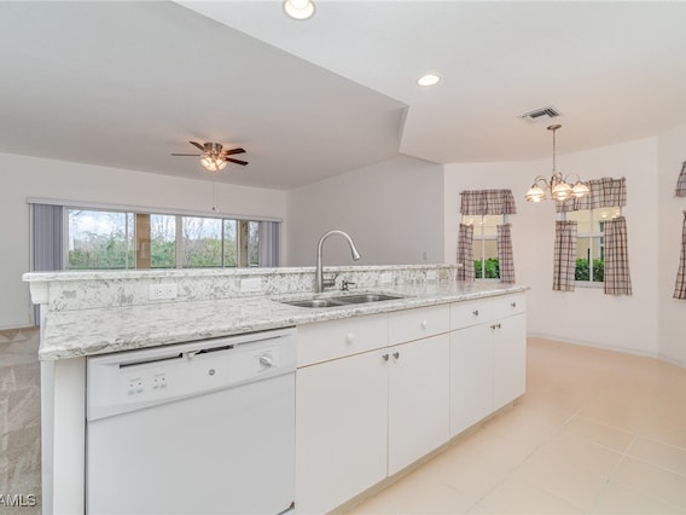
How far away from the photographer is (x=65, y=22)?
6.71 feet

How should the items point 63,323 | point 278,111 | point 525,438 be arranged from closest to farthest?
point 63,323 < point 525,438 < point 278,111

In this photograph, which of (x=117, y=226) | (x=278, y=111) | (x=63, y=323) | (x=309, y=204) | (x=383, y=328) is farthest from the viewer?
(x=309, y=204)

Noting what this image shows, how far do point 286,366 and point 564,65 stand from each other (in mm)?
2570

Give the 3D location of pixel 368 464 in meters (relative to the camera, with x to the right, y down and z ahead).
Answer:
(0.12, 0.94, 1.51)

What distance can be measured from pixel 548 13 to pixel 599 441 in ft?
8.09

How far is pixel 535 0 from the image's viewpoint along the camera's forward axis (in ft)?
5.37

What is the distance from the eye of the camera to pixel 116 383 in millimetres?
915

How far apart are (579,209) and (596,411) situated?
2.79 meters

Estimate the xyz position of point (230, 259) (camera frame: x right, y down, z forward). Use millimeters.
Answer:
(-2423, 39, 7082)

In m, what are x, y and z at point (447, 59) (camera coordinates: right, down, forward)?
(0.67, -1.27, 2.14)

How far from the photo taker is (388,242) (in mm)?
5576

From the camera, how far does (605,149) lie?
4.08 metres

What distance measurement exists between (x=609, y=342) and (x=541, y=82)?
337cm

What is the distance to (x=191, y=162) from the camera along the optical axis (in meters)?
5.28

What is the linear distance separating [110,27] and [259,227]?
550 centimetres

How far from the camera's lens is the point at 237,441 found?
1133 mm

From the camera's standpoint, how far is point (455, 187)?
481cm

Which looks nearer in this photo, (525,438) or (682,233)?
(525,438)

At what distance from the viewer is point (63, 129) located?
12.7 ft

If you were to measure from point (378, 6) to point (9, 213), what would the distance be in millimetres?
6038

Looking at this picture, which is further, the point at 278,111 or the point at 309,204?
the point at 309,204

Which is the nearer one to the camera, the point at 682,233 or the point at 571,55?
the point at 571,55
